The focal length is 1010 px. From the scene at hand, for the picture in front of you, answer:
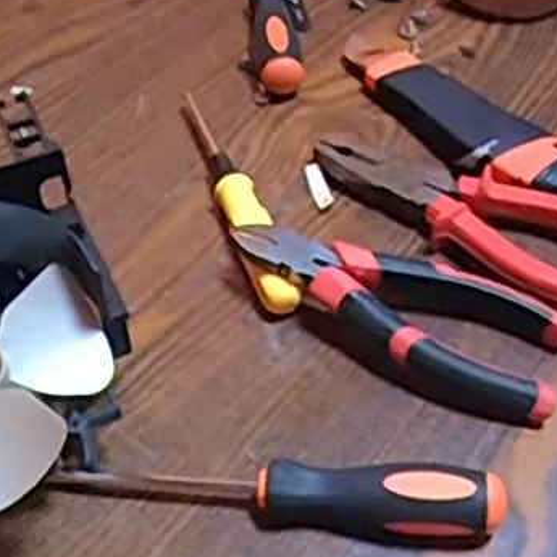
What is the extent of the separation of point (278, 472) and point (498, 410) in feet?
0.336

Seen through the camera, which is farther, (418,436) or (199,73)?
(199,73)

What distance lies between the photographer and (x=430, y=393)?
44.5cm

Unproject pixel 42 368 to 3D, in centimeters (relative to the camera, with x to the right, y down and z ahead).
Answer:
(-9.2, 3.5, 39.7)

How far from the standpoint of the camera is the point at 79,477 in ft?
1.376

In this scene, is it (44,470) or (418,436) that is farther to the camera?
(418,436)

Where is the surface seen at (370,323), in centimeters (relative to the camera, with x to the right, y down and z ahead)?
(4.1, 2.0, 44.8)

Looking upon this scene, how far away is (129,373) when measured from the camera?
1.516 ft

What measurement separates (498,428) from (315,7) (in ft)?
1.026

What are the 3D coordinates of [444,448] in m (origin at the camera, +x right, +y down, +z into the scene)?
(0.071, 0.072, 0.434)

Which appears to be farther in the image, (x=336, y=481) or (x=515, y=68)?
(x=515, y=68)

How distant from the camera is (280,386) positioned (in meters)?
0.455

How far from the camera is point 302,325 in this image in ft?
1.562

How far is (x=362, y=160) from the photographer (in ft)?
1.713

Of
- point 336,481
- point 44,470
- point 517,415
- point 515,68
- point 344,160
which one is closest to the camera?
point 44,470

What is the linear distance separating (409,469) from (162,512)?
10.2 cm

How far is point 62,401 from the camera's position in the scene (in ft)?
1.314

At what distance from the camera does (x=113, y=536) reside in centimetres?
41.0

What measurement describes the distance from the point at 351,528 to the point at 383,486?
23 mm

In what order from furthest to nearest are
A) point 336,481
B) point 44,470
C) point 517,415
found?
point 517,415 > point 336,481 > point 44,470

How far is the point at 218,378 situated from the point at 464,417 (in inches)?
4.32

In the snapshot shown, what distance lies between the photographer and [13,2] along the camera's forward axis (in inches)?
24.80

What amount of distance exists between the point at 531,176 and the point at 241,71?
18.0 centimetres
